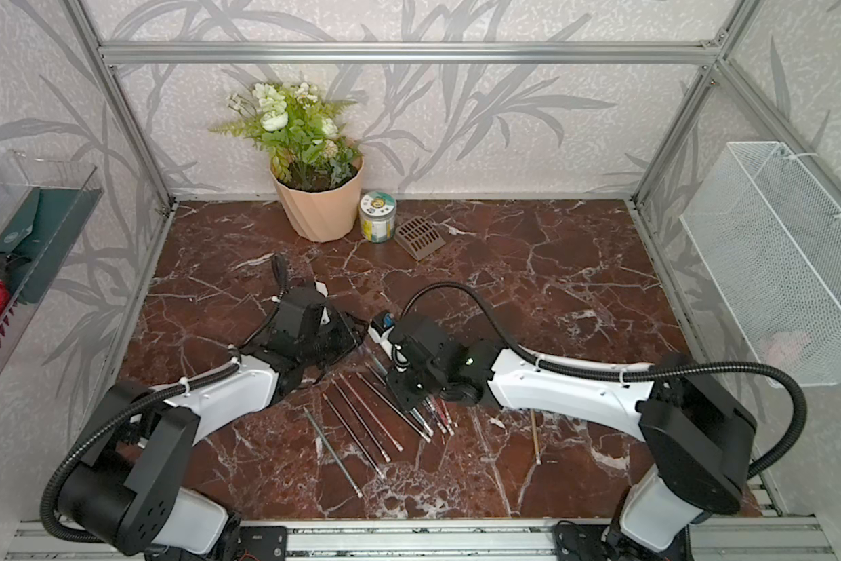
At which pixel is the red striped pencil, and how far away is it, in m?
(371, 414), 0.887 m
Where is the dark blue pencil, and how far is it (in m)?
(350, 433), 0.866 m
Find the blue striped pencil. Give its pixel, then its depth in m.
(369, 435), 0.865 m
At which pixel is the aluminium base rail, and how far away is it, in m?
(731, 549), 0.764 m
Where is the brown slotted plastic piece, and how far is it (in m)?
(419, 237), 1.124 m
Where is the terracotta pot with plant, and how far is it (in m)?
(316, 171), 1.059 m
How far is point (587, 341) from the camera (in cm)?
98.6
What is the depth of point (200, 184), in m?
1.243
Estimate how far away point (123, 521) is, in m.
0.424
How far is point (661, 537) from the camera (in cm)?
60.3
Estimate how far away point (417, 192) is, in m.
1.266
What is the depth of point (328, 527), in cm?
78.1
